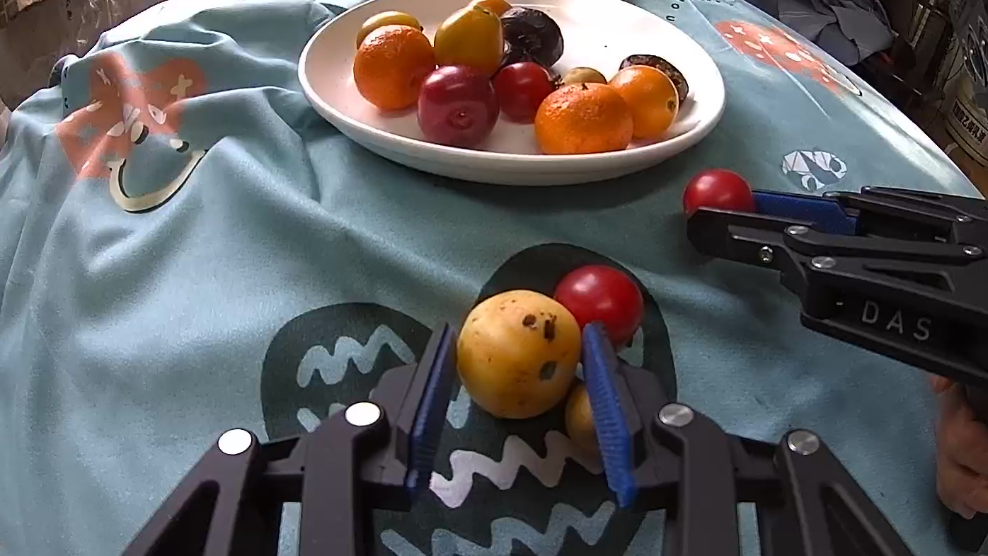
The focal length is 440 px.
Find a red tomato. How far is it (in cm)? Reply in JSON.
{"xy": [601, 302], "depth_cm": 13.5}
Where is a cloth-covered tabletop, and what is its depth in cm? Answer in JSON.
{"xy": [235, 233], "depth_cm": 16.2}
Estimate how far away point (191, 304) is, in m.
0.138
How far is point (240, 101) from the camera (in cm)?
20.2
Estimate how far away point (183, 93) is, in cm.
22.5
